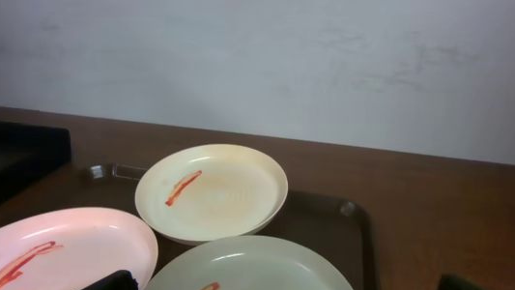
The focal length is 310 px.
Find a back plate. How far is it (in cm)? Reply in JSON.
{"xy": [213, 191], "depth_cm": 42.4}
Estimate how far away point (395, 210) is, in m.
0.435
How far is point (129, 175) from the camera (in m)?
0.458
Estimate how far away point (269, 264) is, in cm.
32.2
